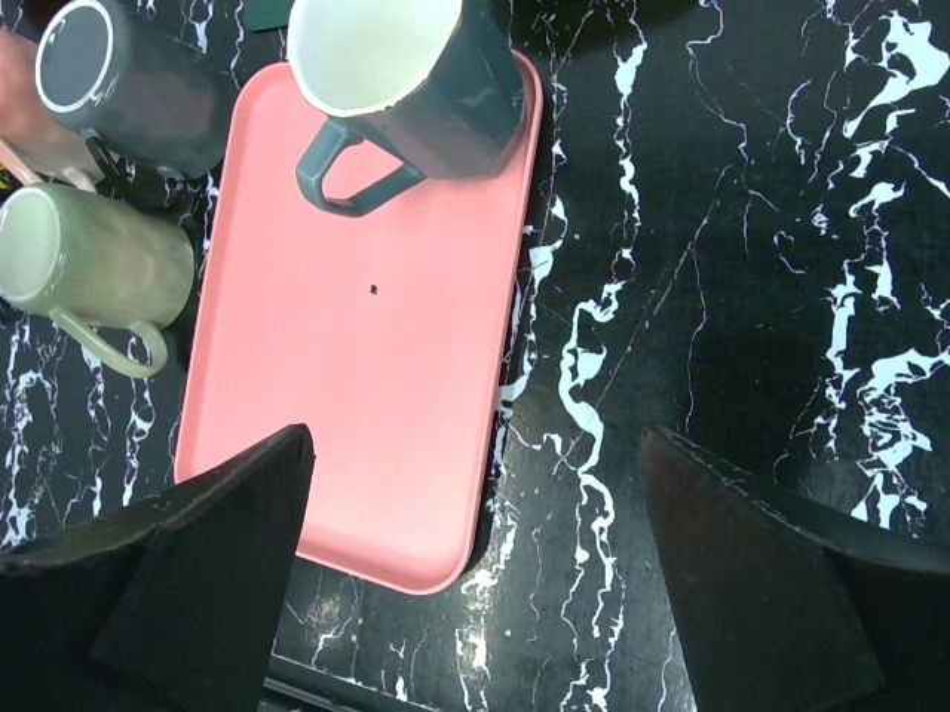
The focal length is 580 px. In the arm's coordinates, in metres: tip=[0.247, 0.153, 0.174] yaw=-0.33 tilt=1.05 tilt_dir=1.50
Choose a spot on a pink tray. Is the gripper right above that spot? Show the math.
Pink tray: at (358, 330)
Spot straight below the gripper: (606, 434)
Error right in the picture ~ -0.146 m
Error up in the picture ~ 0.065 m
Picture right, in the arm's axes = (cos(yaw), sin(yaw)) = (cos(-0.33), sin(-0.33)) = (0.946, -0.324)
Picture up, in the arm's axes = (-sin(yaw), cos(yaw)) = (0.324, 0.946)
Move = error right * picture right + error up * picture up = -0.146 * (0.946, -0.324) + 0.065 * (0.324, 0.946) = (-0.117, 0.109) m
New position = tip + move = (0.247, 0.153) + (-0.117, 0.109) = (0.130, 0.262) m
Distance to move = sqrt((-0.117)**2 + 0.109**2) = 0.160 m
Lined up (within 0.02 m)? 0.160 >= 0.02, so no
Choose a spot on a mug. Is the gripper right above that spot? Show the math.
Mug: at (417, 77)
Spot straight below the gripper: (606, 434)
Error right in the picture ~ -0.040 m
Error up in the picture ~ 0.135 m
Picture right, in the arm's axes = (cos(yaw), sin(yaw)) = (cos(-0.33), sin(-0.33)) = (0.946, -0.324)
Picture up, in the arm's axes = (-sin(yaw), cos(yaw)) = (0.324, 0.946)
Move = error right * picture right + error up * picture up = -0.040 * (0.946, -0.324) + 0.135 * (0.324, 0.946) = (0.006, 0.141) m
New position = tip + move = (0.247, 0.153) + (0.006, 0.141) = (0.253, 0.294) m
Distance to move = sqrt(0.006**2 + 0.141**2) = 0.141 m
Lined up (within 0.02 m)? 0.141 >= 0.02, so no
